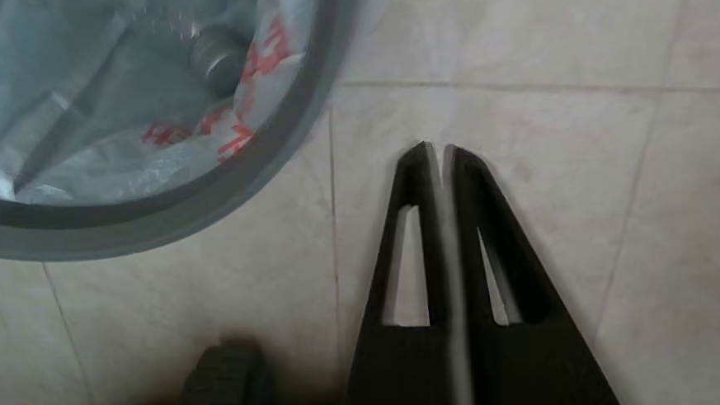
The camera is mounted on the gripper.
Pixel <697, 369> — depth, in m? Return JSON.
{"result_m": 0.644}

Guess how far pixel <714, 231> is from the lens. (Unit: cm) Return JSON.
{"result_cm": 54.3}

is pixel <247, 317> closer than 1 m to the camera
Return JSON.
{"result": true}

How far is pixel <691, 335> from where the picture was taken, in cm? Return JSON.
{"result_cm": 61.7}

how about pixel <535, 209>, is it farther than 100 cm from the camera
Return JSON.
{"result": false}

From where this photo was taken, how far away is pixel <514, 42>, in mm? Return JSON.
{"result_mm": 453}

